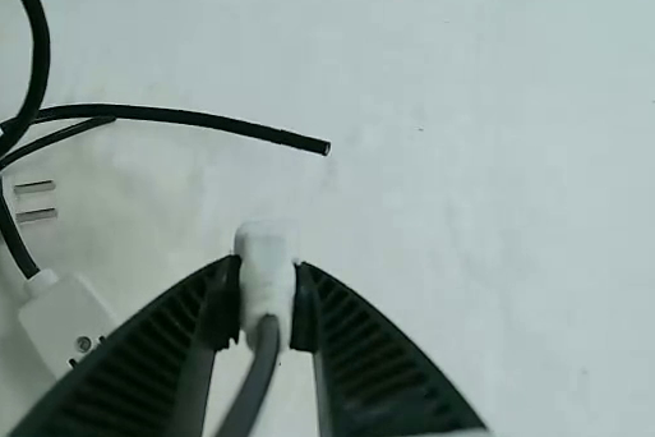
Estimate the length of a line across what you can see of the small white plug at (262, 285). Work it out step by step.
Physical size: about 1.2 cm
Endpoints: (240, 288), (296, 283)
Apparent size = sqrt((296 - 240)^2 + (288 - 283)^2) = 56 px
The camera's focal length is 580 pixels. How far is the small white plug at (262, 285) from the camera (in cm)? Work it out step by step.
Depth = focal length * physical size / apparent size = 580 * 1.2 / 56 = 12.4 cm
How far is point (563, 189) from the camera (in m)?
0.264
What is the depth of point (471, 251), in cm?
25.0
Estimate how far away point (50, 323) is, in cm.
21.3
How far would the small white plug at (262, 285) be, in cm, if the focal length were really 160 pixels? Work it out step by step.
Depth = focal length * physical size / apparent size = 160 * 1.2 / 56 = 3.4 cm
